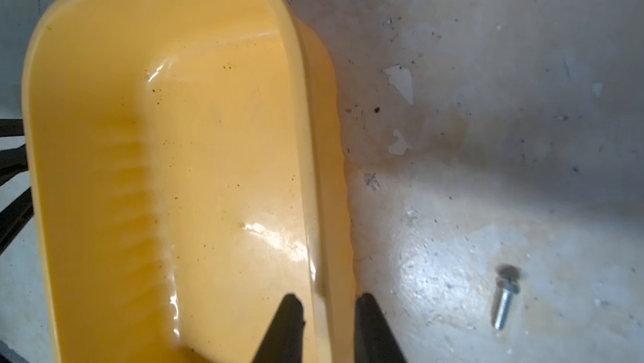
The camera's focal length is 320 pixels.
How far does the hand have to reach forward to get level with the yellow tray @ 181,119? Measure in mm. Something like 122 millimeters.
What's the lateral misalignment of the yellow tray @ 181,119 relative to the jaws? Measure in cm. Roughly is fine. Should be 8 centimeters to the left.
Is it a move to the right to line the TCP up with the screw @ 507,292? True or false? True
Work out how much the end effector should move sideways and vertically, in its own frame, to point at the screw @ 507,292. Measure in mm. It's 88 millimeters to the right and 35 millimeters down in the gripper's frame.
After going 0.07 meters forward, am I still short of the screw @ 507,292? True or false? False
